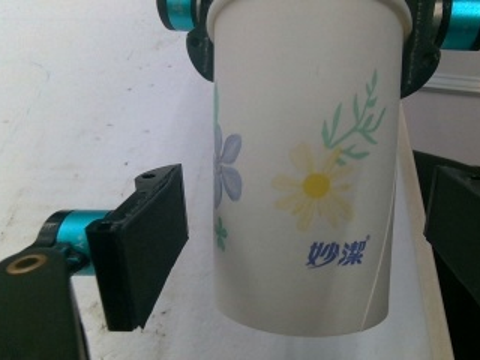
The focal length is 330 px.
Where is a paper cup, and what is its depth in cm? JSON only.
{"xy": [309, 53], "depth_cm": 7.8}
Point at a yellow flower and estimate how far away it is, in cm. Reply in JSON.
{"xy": [315, 191], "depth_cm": 8.0}
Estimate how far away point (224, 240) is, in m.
0.089
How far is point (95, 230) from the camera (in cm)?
6.8
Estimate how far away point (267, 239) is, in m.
0.082
